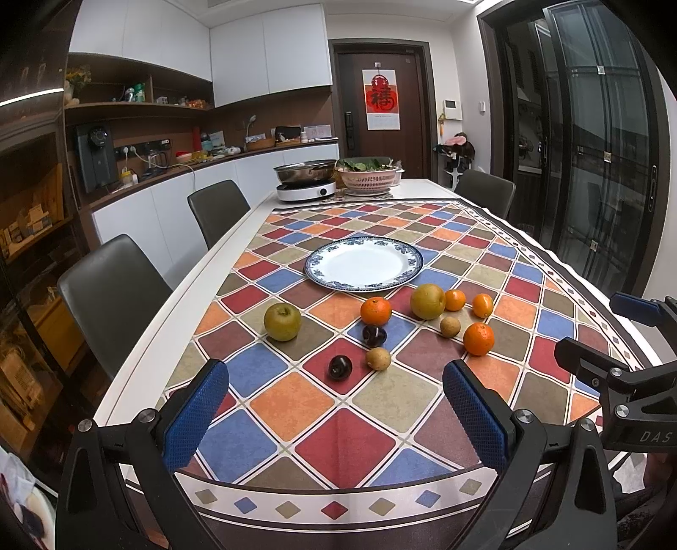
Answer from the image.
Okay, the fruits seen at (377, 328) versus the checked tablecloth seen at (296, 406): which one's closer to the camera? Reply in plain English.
Of the checked tablecloth seen at (296, 406) and the fruits seen at (377, 328), the one nearer the lens is the checked tablecloth.
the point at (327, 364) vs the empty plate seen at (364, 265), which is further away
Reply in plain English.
Measured from the camera, the farther of the point at (327, 364) and the empty plate seen at (364, 265) is the empty plate seen at (364, 265).
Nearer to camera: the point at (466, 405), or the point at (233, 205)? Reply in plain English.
The point at (466, 405) and the point at (233, 205) differ in depth, and the closer of them is the point at (466, 405).
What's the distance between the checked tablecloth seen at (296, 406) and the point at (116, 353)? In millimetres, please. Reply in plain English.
In the real scene, the checked tablecloth seen at (296, 406) and the point at (116, 353) are separated by 674mm, point to point.
